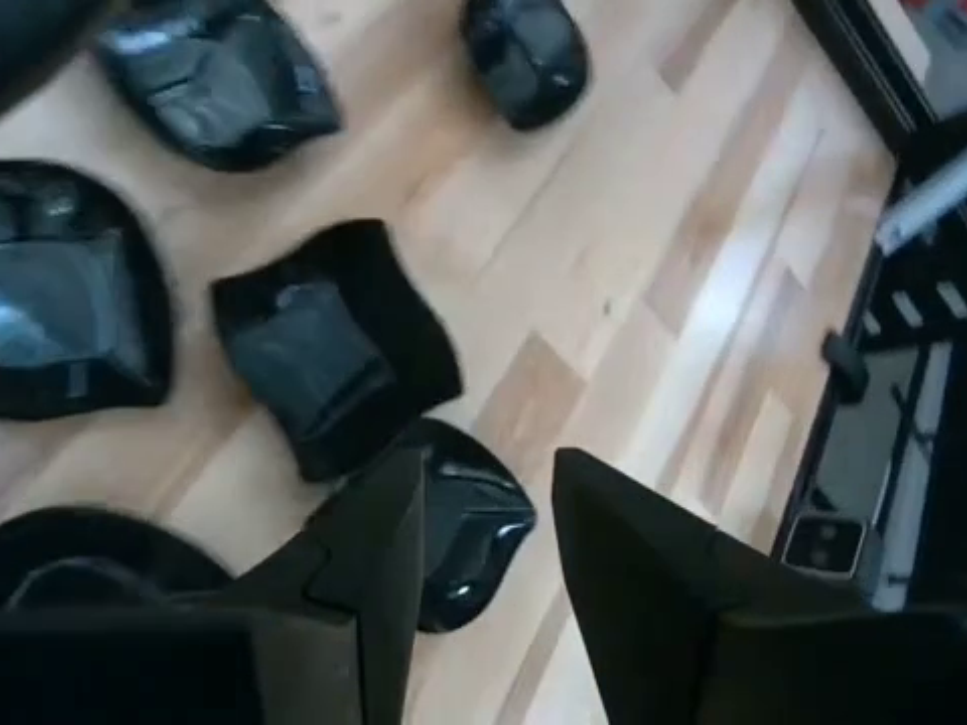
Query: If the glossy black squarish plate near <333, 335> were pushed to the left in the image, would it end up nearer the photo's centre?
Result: no
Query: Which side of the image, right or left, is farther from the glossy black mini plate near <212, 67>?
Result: right
